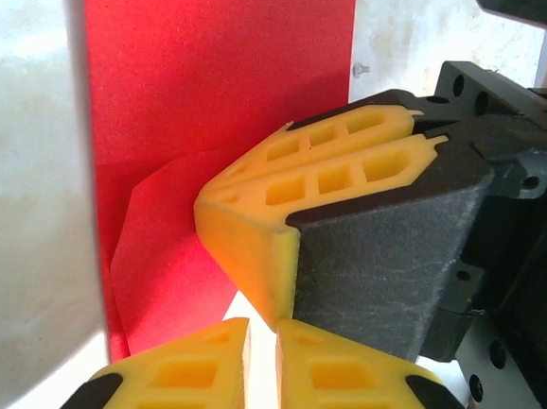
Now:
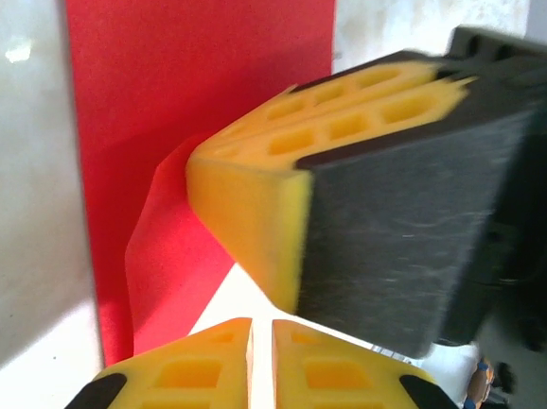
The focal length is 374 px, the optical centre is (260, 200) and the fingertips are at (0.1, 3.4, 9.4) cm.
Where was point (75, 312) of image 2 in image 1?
[100, 333]
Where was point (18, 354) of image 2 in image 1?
[44, 378]
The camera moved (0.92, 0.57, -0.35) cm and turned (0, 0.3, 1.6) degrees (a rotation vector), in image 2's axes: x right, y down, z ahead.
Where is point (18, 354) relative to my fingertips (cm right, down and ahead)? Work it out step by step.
In image 1: (44, 378)
Lens distortion: small
Corrected for the turn = (44, 378) rotated by (0, -0.3, -1.6) degrees = (46, 385)
Parallax in y = 385 - 354 = 31 px
Pixels from centre = 385 - 200 = 185 px
Depth = (focal length * move down - pixels from centre * move ahead) / parallax = (374 * 0.57 - 185 * (-0.35)) / 31 = (213.18 - (-64.75)) / 31 = 277.93 / 31 = 9.0 cm
Right of the camera = (x - centre x) * depth / focal length = (18 - 260) * 9.0 / 374 = -5.8 cm
Down from the camera = (y - centre y) * depth / focal length = (354 - 200) * 9.0 / 374 = 3.7 cm
Offset = (right, down, depth) - fingertips = (-5.8, 3.7, 9.0) - (0.1, 3.4, 9.4) = (-5.9, 0.3, -0.4) cm
Would closing now pinch that exact spot? no
